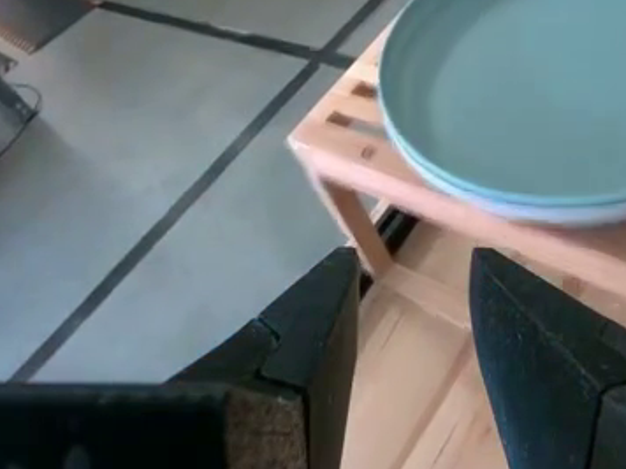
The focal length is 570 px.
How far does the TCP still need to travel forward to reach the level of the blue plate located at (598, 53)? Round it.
0.18 m

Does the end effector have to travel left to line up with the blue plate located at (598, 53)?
no

